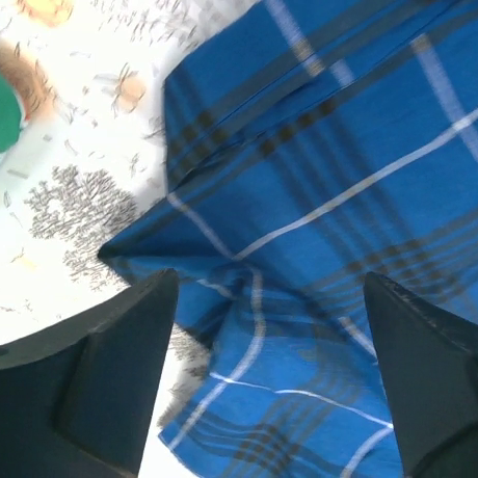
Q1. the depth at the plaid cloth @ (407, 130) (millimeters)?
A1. 177mm

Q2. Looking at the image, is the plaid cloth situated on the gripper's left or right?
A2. right

